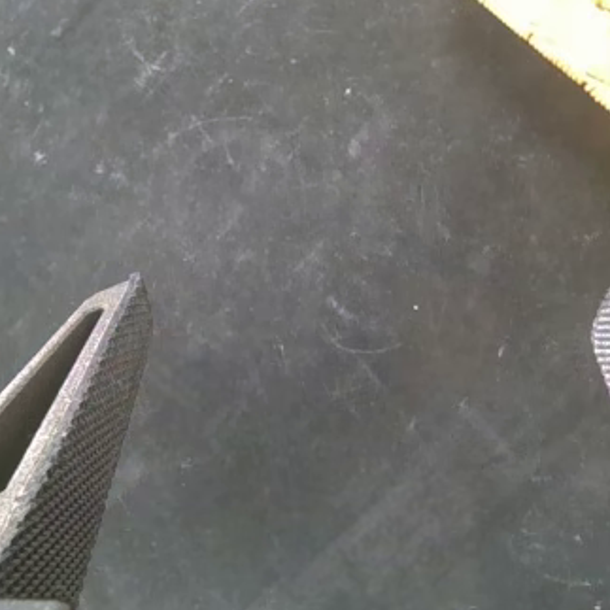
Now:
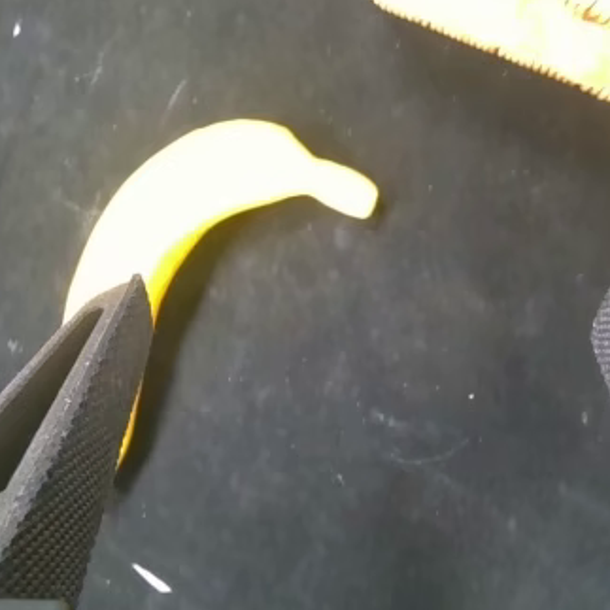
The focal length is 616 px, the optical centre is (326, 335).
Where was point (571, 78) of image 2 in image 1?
[578, 77]
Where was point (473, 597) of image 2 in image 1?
[358, 478]
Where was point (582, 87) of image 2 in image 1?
[585, 87]
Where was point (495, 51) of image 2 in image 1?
[528, 38]
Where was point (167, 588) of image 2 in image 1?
hidden
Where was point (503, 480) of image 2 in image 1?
[417, 385]
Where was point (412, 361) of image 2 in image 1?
[377, 265]
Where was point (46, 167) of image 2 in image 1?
[127, 16]
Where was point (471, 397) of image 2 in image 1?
[415, 308]
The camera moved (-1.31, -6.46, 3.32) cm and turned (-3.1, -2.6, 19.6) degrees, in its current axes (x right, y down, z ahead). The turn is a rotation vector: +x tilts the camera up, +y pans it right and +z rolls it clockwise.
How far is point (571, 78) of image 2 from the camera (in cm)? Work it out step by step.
In image 1: (578, 77)
Lens distortion: small
Without the rotation = (578, 77) rotated by (3.1, 2.6, -19.6) degrees = (506, -46)
Disparity in y = -46 - 78 = -124 px
Pixels from centre = -46 - 335 = -381 px
Depth = (focal length * move down - pixels from centre * move ahead) / disparity = (616 * (-6.46) - (-381) * 3.32) / (-124) = (-3979.36 - (-1264.92)) / (-124) = -2714.44 / (-124) = 21.9 cm
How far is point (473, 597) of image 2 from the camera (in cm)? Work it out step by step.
In image 1: (358, 478)
Lens distortion: small
Without the rotation = (358, 478) rotated by (3.1, 2.6, -19.6) degrees = (425, 421)
Disparity in y = 421 - 597 = -176 px
Pixels from centre = 421 - 335 = 86 px
Depth = (focal length * move down - pixels from centre * move ahead) / disparity = (616 * (-6.46) - 86 * 3.32) / (-176) = (-3979.36 - 285.52) / (-176) = -4264.88 / (-176) = 24.2 cm
